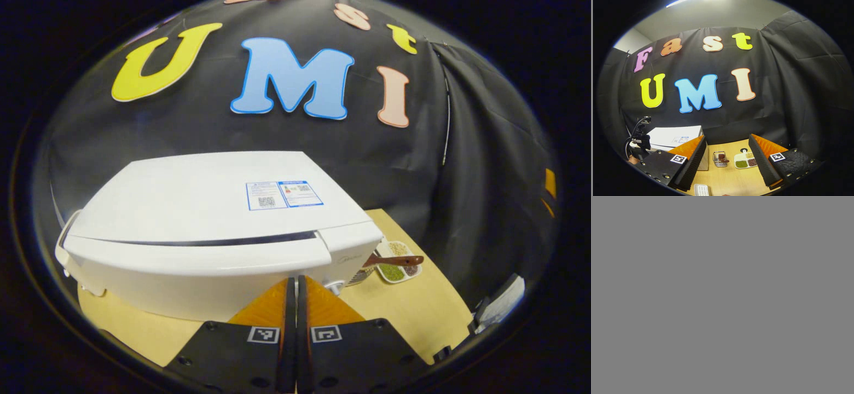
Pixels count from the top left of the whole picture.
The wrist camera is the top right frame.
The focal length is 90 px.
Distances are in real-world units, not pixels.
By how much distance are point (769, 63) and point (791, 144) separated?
0.90m

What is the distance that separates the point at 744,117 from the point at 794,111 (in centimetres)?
43.0

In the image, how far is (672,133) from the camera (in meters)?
0.44

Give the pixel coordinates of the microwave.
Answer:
[673, 135]

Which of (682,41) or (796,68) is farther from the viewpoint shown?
(682,41)

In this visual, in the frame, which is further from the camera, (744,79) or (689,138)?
(744,79)

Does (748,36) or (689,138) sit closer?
(689,138)

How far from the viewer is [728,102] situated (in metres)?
0.68

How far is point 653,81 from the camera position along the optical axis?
547 mm

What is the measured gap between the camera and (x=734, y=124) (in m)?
0.68

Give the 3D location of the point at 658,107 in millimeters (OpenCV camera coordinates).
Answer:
(-544, 90, 575)

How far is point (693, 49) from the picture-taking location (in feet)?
1.98

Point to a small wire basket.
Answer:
[720, 159]

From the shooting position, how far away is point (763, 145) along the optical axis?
93 millimetres

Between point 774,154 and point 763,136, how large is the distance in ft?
2.53

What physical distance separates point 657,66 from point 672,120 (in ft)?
1.79

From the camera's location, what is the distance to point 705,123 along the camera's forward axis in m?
0.65

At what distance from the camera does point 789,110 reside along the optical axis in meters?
0.56

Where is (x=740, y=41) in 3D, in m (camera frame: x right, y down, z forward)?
(0.159, -0.610, 0.656)
